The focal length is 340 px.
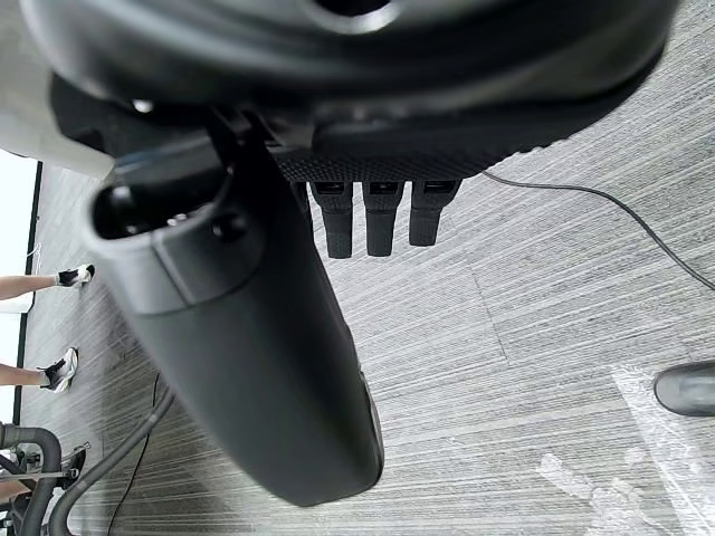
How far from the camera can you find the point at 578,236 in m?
0.583

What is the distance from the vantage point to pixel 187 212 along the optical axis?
0.051 metres

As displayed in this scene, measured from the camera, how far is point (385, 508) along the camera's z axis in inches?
28.27

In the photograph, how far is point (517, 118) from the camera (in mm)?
54

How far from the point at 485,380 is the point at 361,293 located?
35.4cm

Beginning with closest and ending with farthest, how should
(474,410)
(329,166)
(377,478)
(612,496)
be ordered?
(329,166), (377,478), (612,496), (474,410)

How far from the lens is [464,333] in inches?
26.62

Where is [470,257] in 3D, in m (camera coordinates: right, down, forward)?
(0.225, -0.028, 0.694)

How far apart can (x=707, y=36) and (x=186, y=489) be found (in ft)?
5.790

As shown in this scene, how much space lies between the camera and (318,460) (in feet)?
0.240

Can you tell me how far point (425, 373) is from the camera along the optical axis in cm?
71.4

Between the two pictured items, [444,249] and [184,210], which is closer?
[184,210]

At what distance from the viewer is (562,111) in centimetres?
5.4

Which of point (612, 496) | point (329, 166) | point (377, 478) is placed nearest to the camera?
point (329, 166)

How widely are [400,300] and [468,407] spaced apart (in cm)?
26.2

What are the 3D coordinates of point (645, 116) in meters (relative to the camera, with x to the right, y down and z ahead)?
(0.472, -0.257, 0.553)

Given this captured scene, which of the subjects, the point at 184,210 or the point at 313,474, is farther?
the point at 313,474

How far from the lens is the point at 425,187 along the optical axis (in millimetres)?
113

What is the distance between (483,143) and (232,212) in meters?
0.045

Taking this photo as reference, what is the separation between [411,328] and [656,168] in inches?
20.27

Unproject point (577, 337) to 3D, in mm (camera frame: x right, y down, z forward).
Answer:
(359, 112, 560)

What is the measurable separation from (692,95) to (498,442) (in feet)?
2.156

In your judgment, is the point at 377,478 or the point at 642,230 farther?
the point at 642,230
